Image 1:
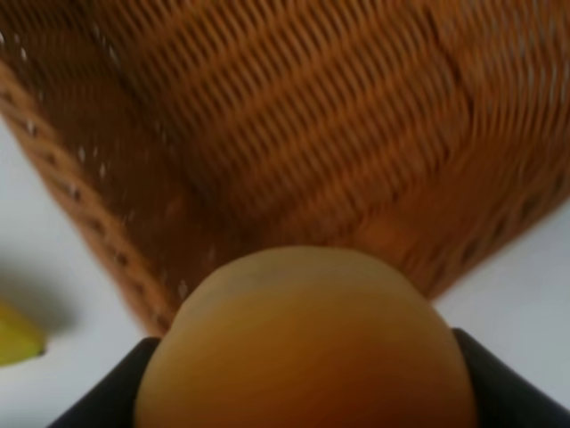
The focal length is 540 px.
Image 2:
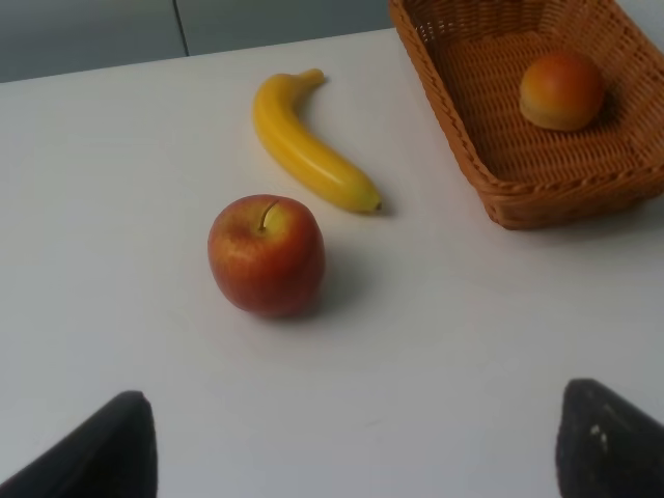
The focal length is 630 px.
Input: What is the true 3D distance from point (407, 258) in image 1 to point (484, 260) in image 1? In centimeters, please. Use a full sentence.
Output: The distance separating point (407, 258) in image 1 and point (484, 260) in image 1 is roughly 2.7 cm.
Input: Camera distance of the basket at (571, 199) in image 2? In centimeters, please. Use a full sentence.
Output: Looking through the camera, the basket at (571, 199) in image 2 is about 43.6 cm away.
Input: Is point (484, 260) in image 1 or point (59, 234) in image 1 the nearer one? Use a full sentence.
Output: For point (484, 260) in image 1 versus point (59, 234) in image 1, closer to the camera is point (484, 260) in image 1.
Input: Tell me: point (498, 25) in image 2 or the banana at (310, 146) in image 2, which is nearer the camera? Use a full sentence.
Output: Measured from the camera, the closer of point (498, 25) in image 2 and the banana at (310, 146) in image 2 is the banana at (310, 146) in image 2.
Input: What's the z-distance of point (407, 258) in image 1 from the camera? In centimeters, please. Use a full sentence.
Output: The range from the camera to point (407, 258) in image 1 is 20.0 cm.
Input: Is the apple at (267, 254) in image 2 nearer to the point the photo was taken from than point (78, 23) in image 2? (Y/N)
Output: Y
